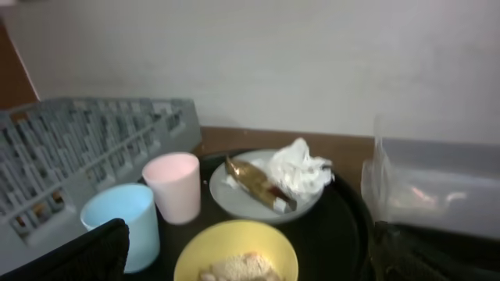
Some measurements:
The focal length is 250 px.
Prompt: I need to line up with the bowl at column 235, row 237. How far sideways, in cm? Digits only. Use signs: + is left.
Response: +1.6

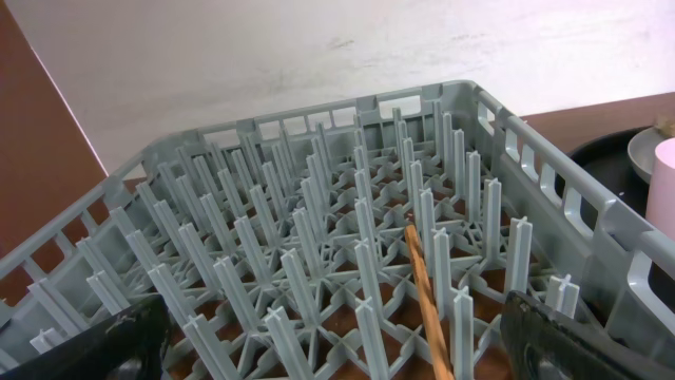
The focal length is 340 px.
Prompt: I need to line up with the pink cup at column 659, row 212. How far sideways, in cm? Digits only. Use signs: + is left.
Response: -25.2

